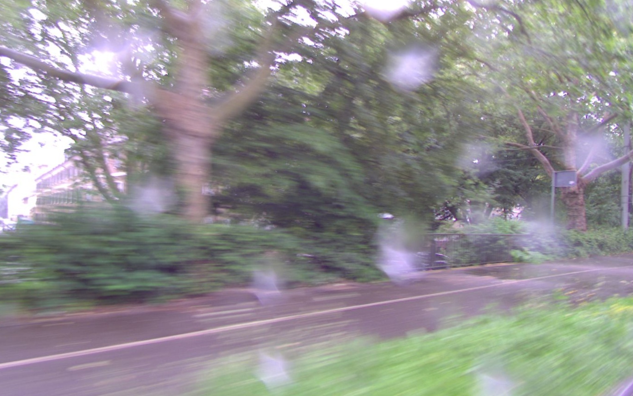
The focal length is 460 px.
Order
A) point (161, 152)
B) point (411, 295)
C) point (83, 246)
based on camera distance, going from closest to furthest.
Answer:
point (83, 246) < point (411, 295) < point (161, 152)

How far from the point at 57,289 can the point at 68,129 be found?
22.0m

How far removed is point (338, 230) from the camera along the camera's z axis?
397 inches

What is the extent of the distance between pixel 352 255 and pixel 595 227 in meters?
20.2

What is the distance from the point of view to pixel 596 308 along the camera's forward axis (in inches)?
275

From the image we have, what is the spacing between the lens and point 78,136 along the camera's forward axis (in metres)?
21.8

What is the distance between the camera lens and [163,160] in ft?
29.4

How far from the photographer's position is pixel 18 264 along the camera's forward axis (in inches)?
205

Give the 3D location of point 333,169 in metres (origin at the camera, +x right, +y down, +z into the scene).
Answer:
(0.29, -0.49, 8.52)

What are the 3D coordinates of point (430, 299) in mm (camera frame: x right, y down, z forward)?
(1908, 1657, 8001)

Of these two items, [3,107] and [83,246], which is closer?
[83,246]

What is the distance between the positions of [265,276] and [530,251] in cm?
1299

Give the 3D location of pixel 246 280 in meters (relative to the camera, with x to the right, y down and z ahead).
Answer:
(-1.20, 1.35, 7.68)

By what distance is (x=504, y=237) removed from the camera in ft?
58.3

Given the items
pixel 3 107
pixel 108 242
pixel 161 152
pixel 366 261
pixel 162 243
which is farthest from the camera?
pixel 3 107

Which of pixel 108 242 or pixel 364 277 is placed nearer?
pixel 108 242

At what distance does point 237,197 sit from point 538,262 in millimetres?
10914

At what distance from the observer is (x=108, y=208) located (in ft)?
20.3

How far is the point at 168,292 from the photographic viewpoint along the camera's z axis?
21.6 ft

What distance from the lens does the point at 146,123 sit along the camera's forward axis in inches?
371

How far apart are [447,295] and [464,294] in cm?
38

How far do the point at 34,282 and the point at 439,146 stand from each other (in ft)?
31.0

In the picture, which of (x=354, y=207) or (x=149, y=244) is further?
(x=354, y=207)
